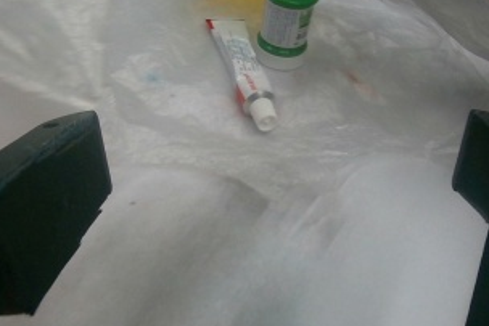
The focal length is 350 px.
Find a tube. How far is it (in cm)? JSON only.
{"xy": [243, 73], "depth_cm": 23.2}
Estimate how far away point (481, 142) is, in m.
0.079
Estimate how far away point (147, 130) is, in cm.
20.7
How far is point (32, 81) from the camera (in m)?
0.218
